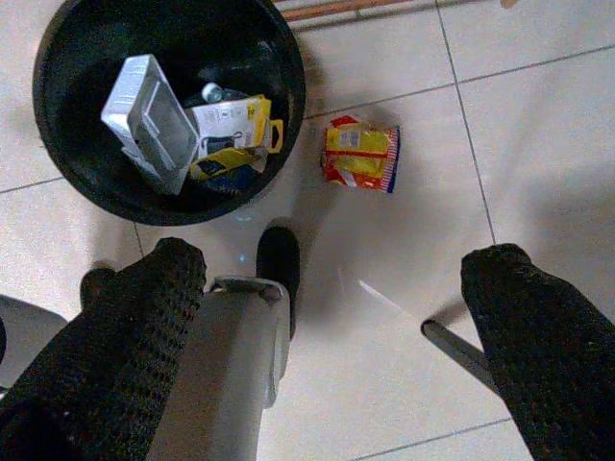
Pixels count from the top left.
Ignore everything else; how wide is the snack packet seen at (361, 153)? 4.4 in
What's the camera's distance to the snack packet seen at (361, 153)? 22.7 in
